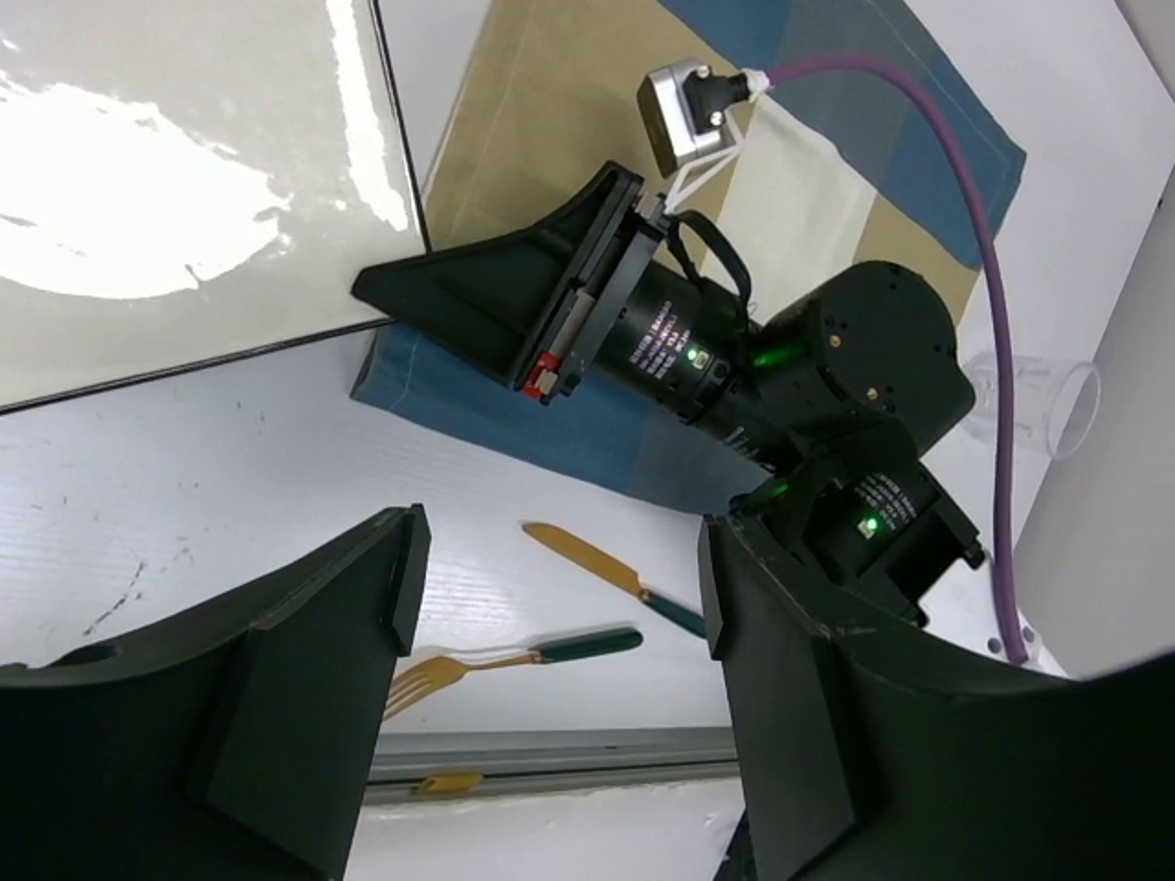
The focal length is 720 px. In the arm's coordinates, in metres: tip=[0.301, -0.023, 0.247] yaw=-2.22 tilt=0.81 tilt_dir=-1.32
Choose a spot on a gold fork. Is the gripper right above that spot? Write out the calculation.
Gold fork: at (434, 674)
Where the gripper would land: (300, 364)
Error right in the image ≈ 0.056 m
Error up in the image ≈ -0.187 m
Image right, in the arm's axes = (cos(yaw), sin(yaw)) = (cos(-2.22), sin(-2.22)) = (-0.605, -0.797)
Image up, in the arm's axes = (-sin(yaw), cos(yaw)) = (0.797, -0.605)
Move = error right × image right + error up × image up = 0.056 × (-0.605, -0.797) + (-0.187) × (0.797, -0.605) = (-0.183, 0.069) m
New position = tip + move = (0.301, -0.023) + (-0.183, 0.069) = (0.118, 0.046) m
Length of the move = √((-0.183)² + 0.069²) = 0.196 m
Lined up (within 0.02 m)? 0.196 ≥ 0.02, so no
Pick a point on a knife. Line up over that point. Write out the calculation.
Knife: at (557, 540)
Where the gripper would land: (300, 364)
Error right in the image ≈ 0.142 m
Error up in the image ≈ -0.122 m
Image right, in the arm's axes = (cos(yaw), sin(yaw)) = (cos(-2.22), sin(-2.22)) = (-0.605, -0.797)
Image up, in the arm's axes = (-sin(yaw), cos(yaw)) = (0.797, -0.605)
Move = error right × image right + error up × image up = 0.142 × (-0.605, -0.797) + (-0.122) × (0.797, -0.605) = (-0.183, -0.039) m
New position = tip + move = (0.301, -0.023) + (-0.183, -0.039) = (0.118, -0.062) m
Length of the move = √((-0.183)² + (-0.039)²) = 0.187 m
Lined up before the move (within 0.02 m)? 0.187 ≥ 0.02, so no
